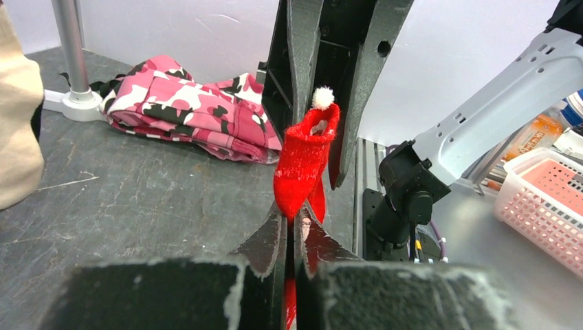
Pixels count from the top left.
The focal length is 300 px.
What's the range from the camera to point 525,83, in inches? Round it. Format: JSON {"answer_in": 12}
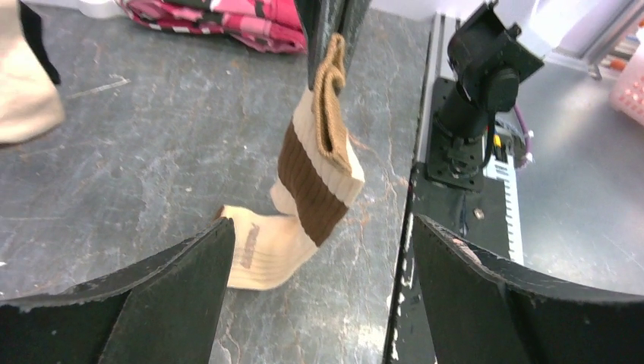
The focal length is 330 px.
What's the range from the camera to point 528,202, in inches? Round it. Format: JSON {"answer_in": 16}
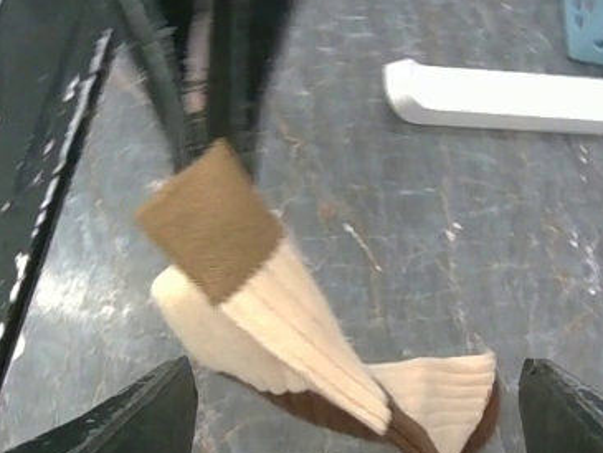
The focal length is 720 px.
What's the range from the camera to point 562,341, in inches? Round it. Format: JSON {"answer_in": 15}
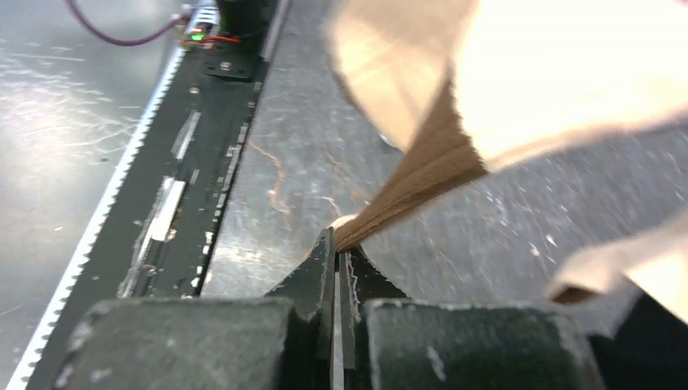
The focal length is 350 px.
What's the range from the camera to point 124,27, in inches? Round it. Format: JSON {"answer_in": 20}
